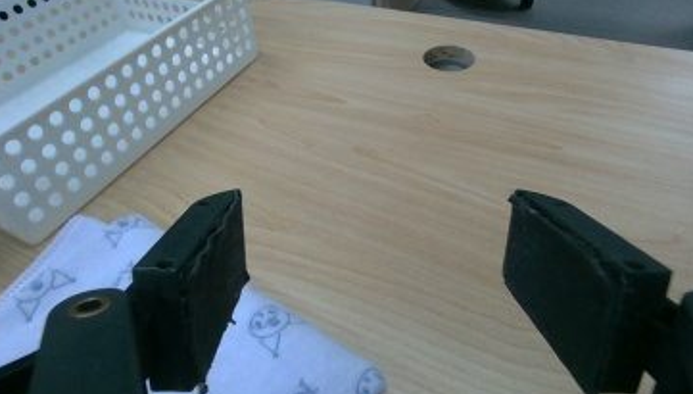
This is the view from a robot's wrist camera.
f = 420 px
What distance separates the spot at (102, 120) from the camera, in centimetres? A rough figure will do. About 28 cm from the camera.
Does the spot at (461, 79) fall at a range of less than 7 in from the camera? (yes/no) No.
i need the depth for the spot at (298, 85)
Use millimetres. Roughly 385 mm.
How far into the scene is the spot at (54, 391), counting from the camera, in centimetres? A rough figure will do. Somewhere near 5 cm.
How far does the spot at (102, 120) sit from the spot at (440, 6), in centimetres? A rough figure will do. 170 cm
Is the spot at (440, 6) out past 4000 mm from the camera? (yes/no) No.
